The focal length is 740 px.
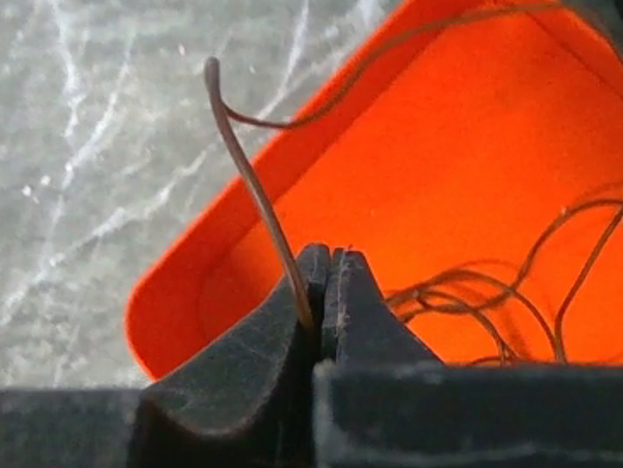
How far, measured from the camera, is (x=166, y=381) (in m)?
0.083

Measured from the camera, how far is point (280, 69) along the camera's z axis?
0.308 meters

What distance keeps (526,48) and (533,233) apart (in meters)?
0.070

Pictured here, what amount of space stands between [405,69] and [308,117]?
0.203ft

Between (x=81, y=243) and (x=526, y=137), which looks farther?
(x=81, y=243)

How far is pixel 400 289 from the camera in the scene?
28.3 cm

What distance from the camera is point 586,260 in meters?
0.266

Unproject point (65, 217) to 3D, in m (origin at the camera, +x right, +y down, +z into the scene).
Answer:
(-0.110, -0.008, 0.341)

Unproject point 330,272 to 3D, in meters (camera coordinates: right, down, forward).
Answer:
(0.003, 0.006, 0.127)

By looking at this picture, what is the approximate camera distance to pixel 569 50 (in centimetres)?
26.7

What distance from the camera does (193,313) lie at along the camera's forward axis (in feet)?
1.022

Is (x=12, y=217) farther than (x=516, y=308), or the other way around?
(x=12, y=217)

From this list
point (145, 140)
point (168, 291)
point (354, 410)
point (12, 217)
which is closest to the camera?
point (354, 410)

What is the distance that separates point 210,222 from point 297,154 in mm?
42

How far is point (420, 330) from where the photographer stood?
0.286m

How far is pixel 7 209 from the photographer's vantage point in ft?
1.150

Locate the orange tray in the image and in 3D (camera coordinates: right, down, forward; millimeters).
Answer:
[480,152], at (65, -31, 279)

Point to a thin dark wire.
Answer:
[260, 197]

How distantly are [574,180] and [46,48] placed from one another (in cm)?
24.2
